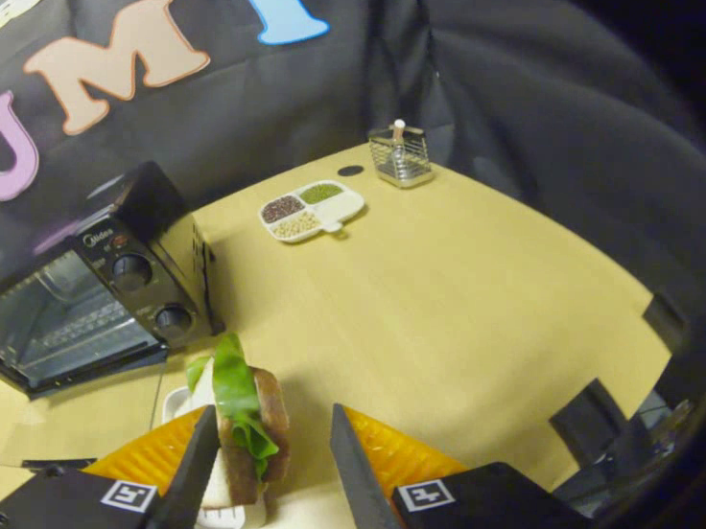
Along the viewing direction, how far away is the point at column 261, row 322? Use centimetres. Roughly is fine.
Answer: 33 cm
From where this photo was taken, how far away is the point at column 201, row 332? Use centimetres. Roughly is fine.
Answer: 29 cm
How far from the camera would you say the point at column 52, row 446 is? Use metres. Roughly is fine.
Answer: 0.18 m
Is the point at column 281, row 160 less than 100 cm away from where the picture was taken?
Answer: yes
